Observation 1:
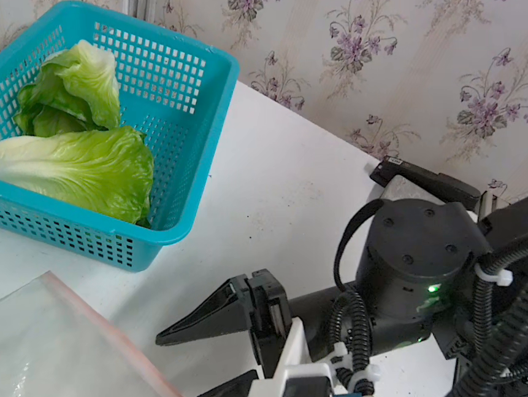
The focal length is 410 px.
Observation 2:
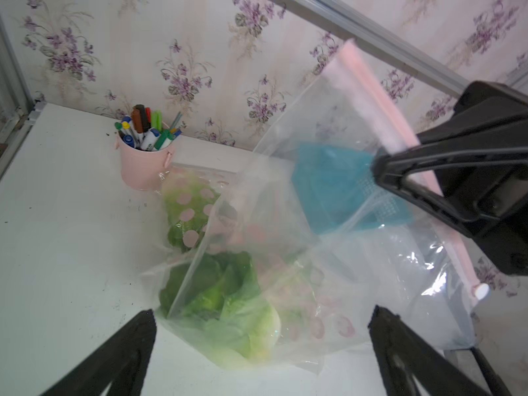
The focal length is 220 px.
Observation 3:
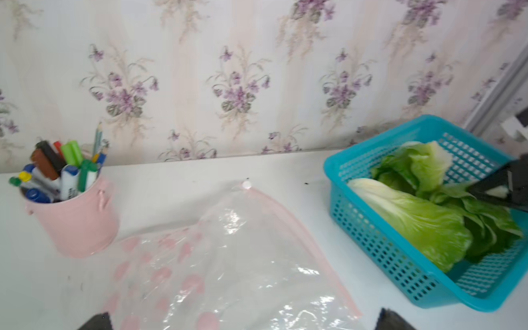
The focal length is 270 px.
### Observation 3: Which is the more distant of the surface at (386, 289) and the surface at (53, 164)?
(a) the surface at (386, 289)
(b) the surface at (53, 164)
(a)

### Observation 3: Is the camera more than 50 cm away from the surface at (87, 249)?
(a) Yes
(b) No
(b)

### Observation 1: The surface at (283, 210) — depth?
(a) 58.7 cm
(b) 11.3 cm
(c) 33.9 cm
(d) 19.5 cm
(a)

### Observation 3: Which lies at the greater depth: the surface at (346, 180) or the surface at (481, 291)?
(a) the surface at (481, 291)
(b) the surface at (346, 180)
(b)

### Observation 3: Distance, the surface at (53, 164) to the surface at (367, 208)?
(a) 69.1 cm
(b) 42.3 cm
(b)

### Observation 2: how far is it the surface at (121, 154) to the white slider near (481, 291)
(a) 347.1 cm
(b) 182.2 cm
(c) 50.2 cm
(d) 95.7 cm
(c)

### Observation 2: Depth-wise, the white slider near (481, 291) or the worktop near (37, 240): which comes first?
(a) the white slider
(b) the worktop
(a)

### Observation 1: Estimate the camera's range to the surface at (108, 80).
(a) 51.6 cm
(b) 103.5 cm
(a)

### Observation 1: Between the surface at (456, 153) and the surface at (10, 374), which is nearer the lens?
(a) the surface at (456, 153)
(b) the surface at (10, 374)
(b)

